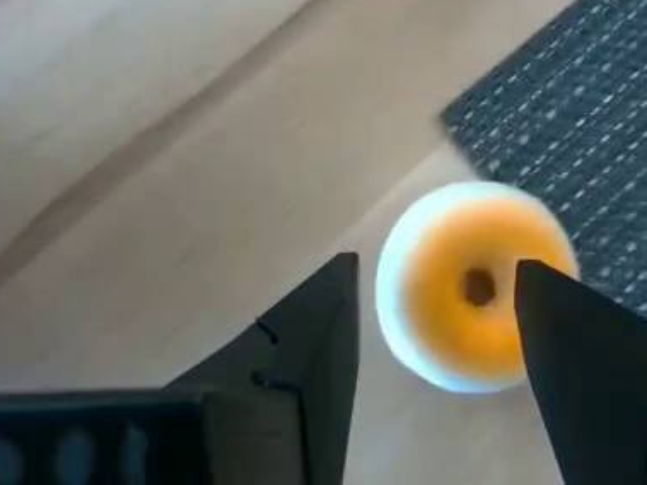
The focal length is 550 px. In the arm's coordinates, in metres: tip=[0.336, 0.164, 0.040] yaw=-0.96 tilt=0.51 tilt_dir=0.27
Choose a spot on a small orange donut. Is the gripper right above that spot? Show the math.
Small orange donut: pixel (475, 298)
Where the gripper would land: (423, 277)
Gap right in the image ≈ 0.013 m
Gap up in the image ≈ -0.006 m
Image right, in the arm's axes = (cos(yaw), sin(yaw)) = (cos(-0.96), sin(-0.96)) = (0.574, -0.819)
Image up, in the arm's axes = (-sin(yaw), cos(yaw)) = (0.819, 0.574)
Move = gap right * image right + gap up * image up = 0.013 * (0.574, -0.819) + (-0.006) * (0.819, 0.574) = (0.003, -0.014) m
Goal = tip + move = (0.336, 0.164) + (0.003, -0.014) = (0.339, 0.150) m
Length of the move = sqrt(0.003^2 + (-0.014)^2) = 0.014 m
Lined up (within 0.02 m)? 0.014 < 0.02, so yes
